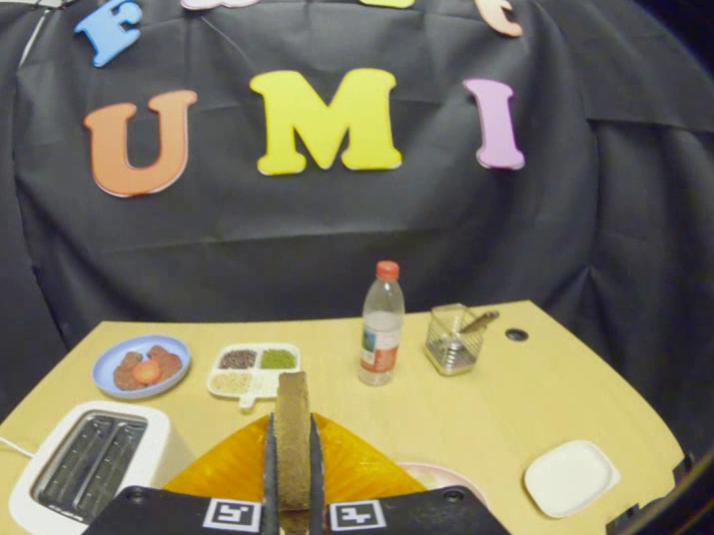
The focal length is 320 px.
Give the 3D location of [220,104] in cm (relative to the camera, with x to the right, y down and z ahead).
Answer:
(-31.5, -46.7, 64.0)

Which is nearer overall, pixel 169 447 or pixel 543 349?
pixel 169 447

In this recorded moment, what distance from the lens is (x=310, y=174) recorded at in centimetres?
73.5

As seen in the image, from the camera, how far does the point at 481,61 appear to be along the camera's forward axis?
685 millimetres

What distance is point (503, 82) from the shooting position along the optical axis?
71.0 cm

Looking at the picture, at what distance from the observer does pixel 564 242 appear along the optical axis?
34.41 inches

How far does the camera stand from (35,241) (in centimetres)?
56.4

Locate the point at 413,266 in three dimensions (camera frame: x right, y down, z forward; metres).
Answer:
(0.152, -0.005, 0.850)

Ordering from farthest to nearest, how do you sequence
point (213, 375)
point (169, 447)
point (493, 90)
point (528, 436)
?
point (493, 90), point (213, 375), point (528, 436), point (169, 447)

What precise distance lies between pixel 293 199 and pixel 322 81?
359 mm

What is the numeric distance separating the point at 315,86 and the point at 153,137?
43.3 centimetres

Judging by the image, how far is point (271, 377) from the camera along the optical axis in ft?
1.634

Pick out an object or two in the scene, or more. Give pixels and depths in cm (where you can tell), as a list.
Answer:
- wooden table [475, 408]: 43.3 cm
- blue plate [141, 366]: 46.0 cm
- white toaster [88, 468]: 13.1 cm
- bottle [381, 328]: 46.2 cm
- white square tray [570, 478]
- wire basket [455, 338]

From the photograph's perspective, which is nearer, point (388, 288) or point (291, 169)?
point (388, 288)

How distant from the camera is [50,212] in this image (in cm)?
56.4

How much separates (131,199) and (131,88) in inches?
14.67

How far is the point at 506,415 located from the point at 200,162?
86.8 centimetres

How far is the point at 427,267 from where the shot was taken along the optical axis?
0.862 meters
